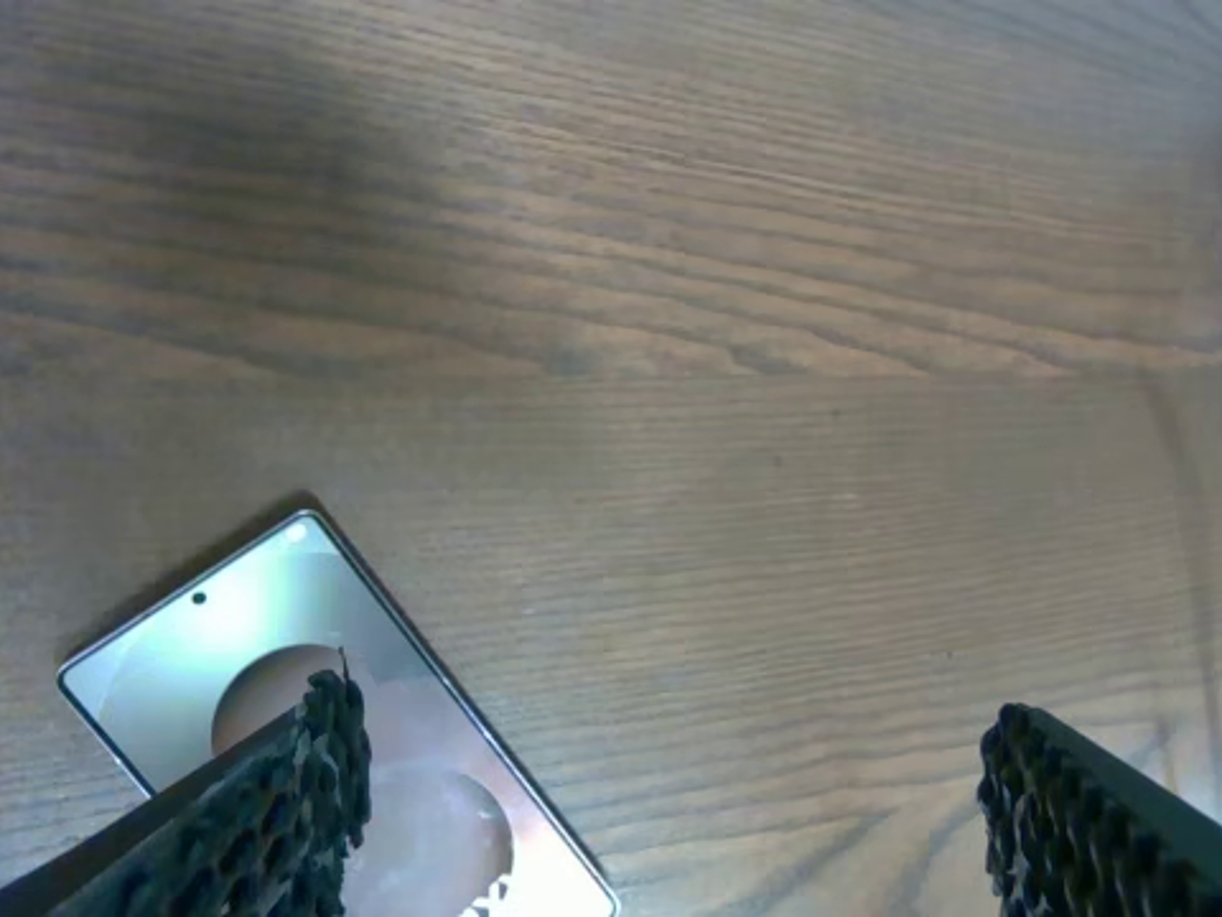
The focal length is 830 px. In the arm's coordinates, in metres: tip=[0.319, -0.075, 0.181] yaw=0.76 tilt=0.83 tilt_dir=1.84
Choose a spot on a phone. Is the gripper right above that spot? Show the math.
Phone: pixel (194, 673)
Where the gripper would land: (417, 699)
Error right in the image ≈ -0.060 m
Error up in the image ≈ 0.006 m
Image right, in the arm's axes = (cos(yaw), sin(yaw)) = (cos(0.76), sin(0.76)) = (0.725, 0.689)
Image up, in the arm's axes = (-sin(yaw), cos(yaw)) = (-0.689, 0.725)
Move = error right * image right + error up * image up = -0.060 * (0.725, 0.689) + 0.006 * (-0.689, 0.725) = (-0.048, -0.037) m
New position = tip + move = (0.319, -0.075) + (-0.048, -0.037) = (0.271, -0.112) m
Distance to move = sqrt((-0.048)^2 + (-0.037)^2) = 0.061 m
Lined up (within 0.02 m)? 0.061 >= 0.02, so no
